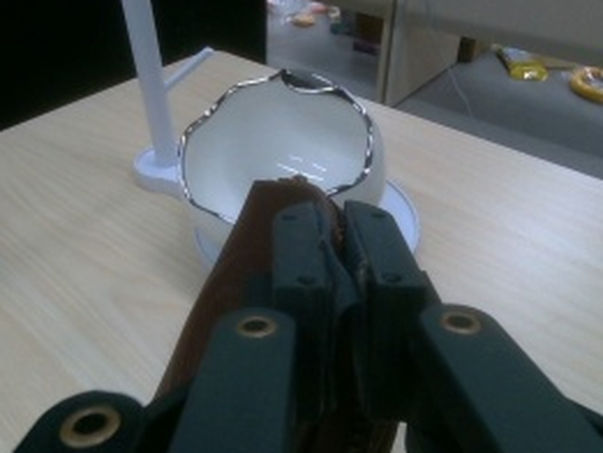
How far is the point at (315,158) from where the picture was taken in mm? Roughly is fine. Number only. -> 328
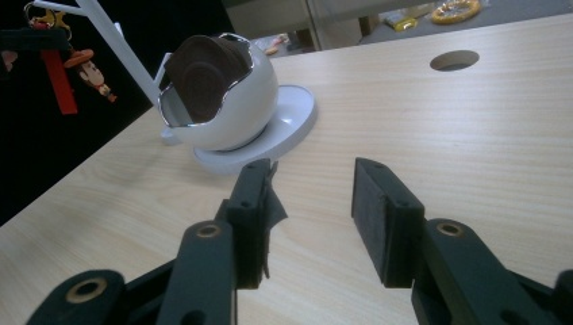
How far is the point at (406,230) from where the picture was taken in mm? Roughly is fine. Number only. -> 73
